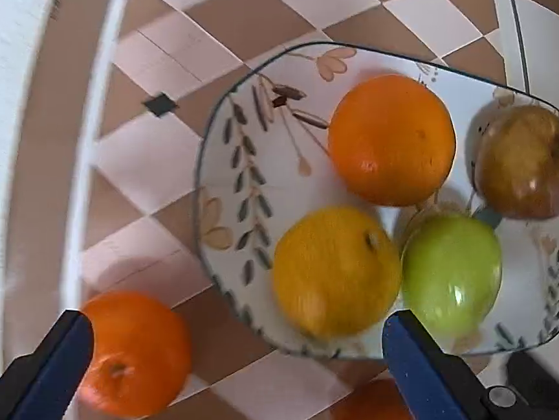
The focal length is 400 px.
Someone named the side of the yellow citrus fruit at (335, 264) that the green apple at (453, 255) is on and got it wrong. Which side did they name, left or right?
left
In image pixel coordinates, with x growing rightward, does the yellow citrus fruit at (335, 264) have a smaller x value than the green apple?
yes
